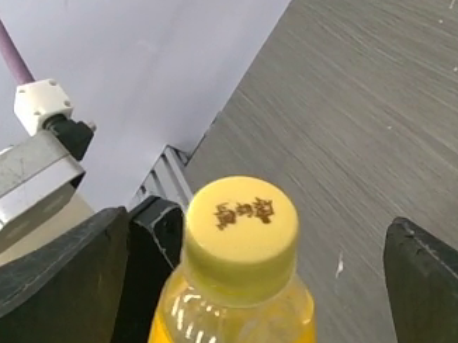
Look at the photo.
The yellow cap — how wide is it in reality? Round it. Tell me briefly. The yellow cap is approximately 0.03 m in width.
